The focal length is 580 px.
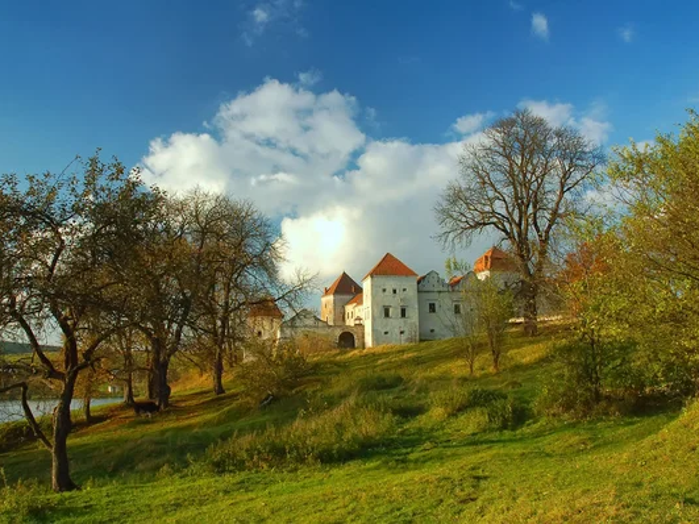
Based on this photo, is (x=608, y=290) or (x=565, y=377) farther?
(x=565, y=377)

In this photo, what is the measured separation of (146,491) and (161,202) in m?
7.90

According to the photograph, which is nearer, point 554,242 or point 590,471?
point 590,471

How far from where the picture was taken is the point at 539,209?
3233cm

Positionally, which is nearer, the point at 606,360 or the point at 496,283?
the point at 606,360

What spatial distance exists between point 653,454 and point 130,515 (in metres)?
8.80

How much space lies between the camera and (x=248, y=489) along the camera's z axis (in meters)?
11.1

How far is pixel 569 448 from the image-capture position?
1199cm

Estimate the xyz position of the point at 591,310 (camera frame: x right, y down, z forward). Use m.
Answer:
(5.20, 1.03, 12.48)

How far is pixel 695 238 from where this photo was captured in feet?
32.7

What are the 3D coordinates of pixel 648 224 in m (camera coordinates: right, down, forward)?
(5.63, -0.71, 10.96)

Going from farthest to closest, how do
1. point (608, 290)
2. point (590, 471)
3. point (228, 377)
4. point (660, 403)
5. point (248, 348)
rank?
point (228, 377) → point (248, 348) → point (660, 403) → point (608, 290) → point (590, 471)

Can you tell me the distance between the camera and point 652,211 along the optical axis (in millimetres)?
10978

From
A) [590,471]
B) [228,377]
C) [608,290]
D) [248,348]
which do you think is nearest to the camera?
[590,471]

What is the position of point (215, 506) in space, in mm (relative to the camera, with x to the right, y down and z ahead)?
(-2261, 4113, 9799)

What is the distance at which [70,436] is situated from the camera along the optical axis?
2687 centimetres

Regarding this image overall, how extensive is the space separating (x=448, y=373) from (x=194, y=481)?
53.0ft

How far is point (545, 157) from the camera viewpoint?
3208 cm

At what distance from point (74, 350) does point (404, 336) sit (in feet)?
144

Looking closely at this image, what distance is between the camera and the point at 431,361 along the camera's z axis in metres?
32.4

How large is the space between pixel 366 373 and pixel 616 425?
1550 centimetres

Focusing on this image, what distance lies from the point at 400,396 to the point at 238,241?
1561cm

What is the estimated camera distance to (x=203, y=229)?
30009 mm
